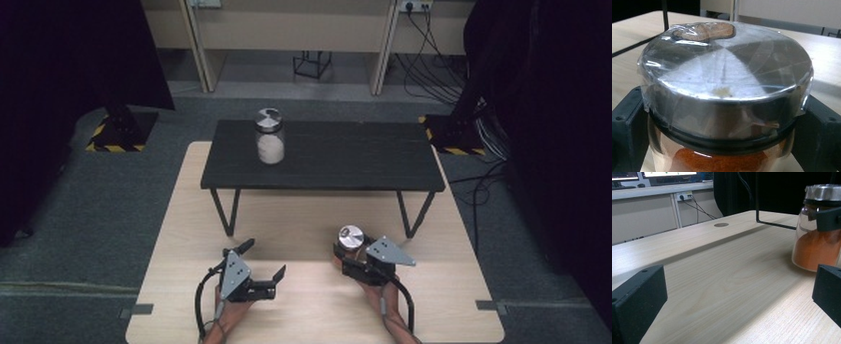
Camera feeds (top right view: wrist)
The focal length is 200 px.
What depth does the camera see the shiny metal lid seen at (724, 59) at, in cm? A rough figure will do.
8 cm
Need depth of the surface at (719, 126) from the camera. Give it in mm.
63 mm
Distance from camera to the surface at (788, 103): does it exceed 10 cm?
nope
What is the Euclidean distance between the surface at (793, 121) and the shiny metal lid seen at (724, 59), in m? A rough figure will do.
0.03 m
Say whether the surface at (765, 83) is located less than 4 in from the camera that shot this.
yep
